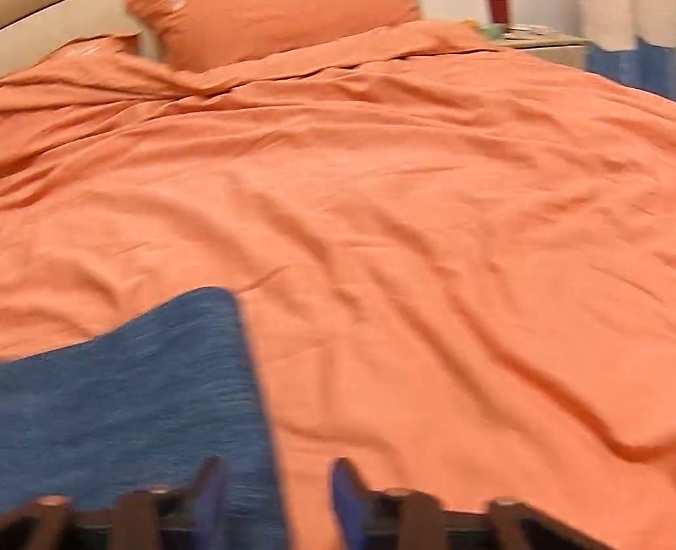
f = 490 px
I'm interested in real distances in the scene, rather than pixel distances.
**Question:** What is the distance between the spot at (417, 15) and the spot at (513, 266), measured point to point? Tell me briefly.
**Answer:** About 1012 mm.

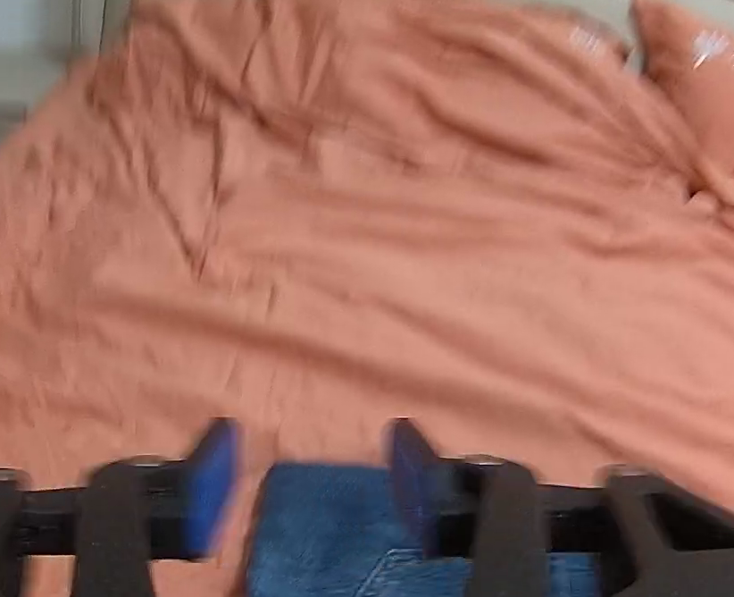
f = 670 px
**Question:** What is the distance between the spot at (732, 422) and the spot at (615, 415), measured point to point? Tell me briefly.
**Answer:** About 143 mm.

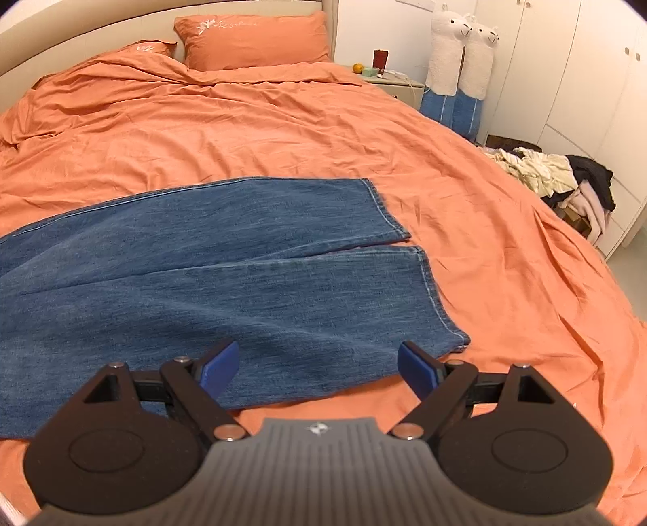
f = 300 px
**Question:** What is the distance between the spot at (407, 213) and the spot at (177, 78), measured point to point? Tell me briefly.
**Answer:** About 937 mm.

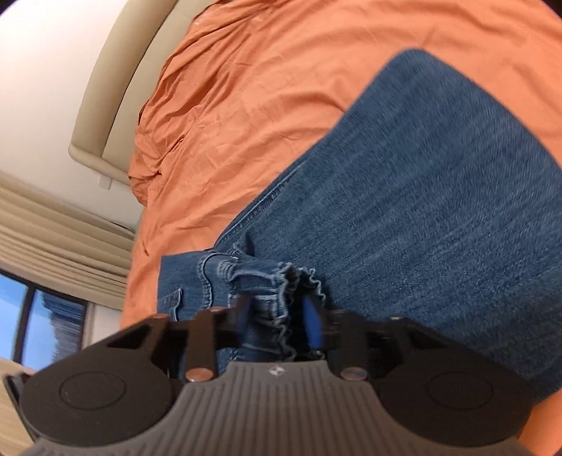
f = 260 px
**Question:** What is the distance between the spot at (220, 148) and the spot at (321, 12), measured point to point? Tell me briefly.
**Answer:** About 307 mm.

